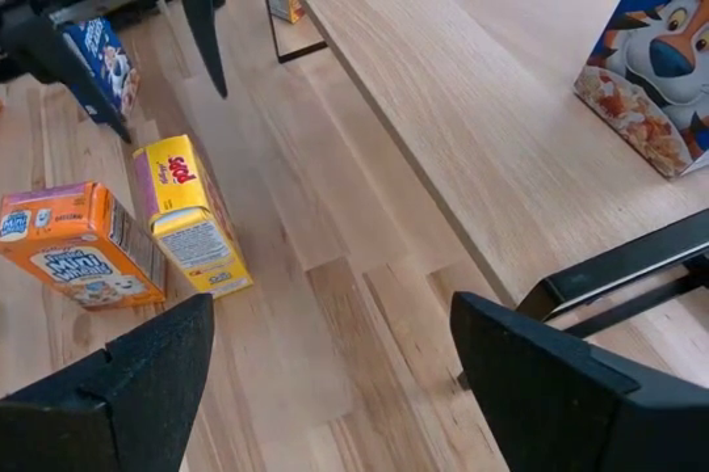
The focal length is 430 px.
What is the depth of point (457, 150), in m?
0.232
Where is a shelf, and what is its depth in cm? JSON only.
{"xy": [461, 131], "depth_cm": 23.7}
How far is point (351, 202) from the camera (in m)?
0.399
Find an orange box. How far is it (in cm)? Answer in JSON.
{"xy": [79, 243], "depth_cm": 28.3}
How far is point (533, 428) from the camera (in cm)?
7.4
